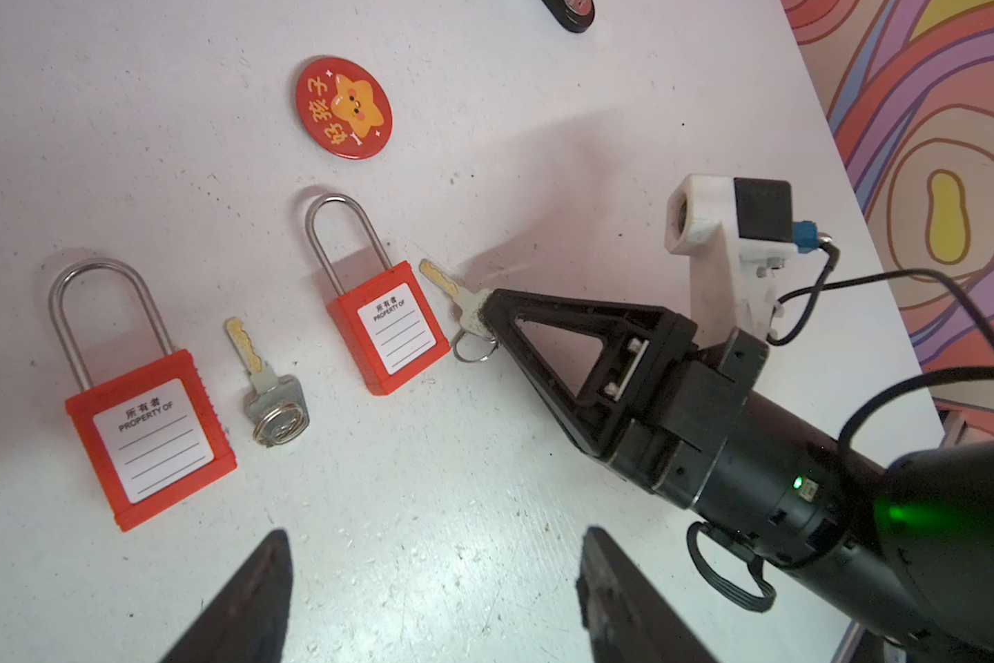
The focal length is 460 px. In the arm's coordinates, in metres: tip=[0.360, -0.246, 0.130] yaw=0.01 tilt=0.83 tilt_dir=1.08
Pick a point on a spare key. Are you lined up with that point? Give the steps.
Spare key: at (264, 390)
Where the gripper would land if it went straight down: (302, 488)
Offset right in the image ~ -0.019 m
Offset up in the image ~ 0.037 m
Image right, in the arm's axes = (cos(yaw), sin(yaw)) = (cos(0.01), sin(0.01)) = (1.000, 0.010)
Image up, in the arm's axes = (-sin(yaw), cos(yaw)) = (-0.010, 1.000)
Move = offset right * image right + offset up * image up = -0.019 * (1.000, 0.010) + 0.037 * (-0.010, 1.000) = (-0.019, 0.037) m
Target = tip + move = (0.360, -0.246) + (-0.019, 0.037) = (0.341, -0.209) m
Length of the move = sqrt((-0.019)**2 + 0.037**2) = 0.042 m
Lined up (within 0.02 m)? 0.042 >= 0.02, so no
